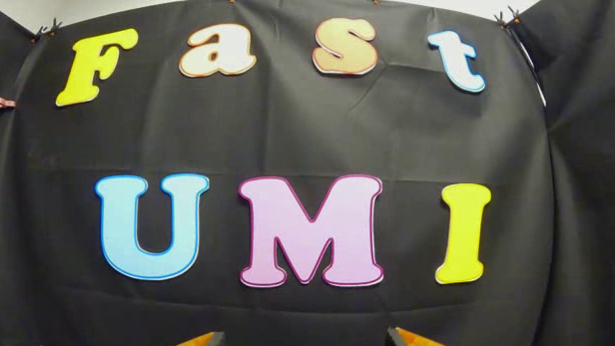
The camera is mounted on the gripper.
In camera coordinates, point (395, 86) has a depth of 87.2 cm.
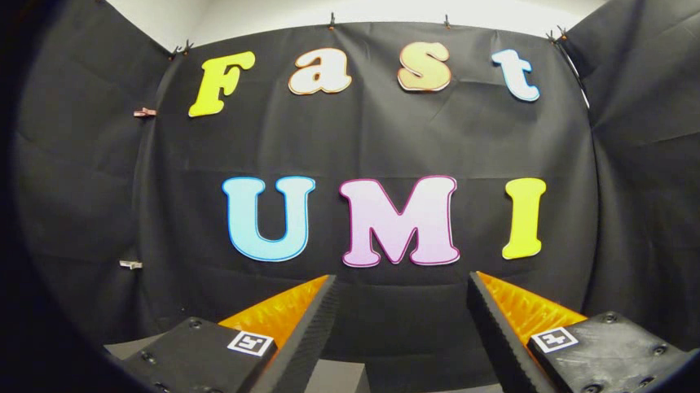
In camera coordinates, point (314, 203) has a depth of 81.3 cm.
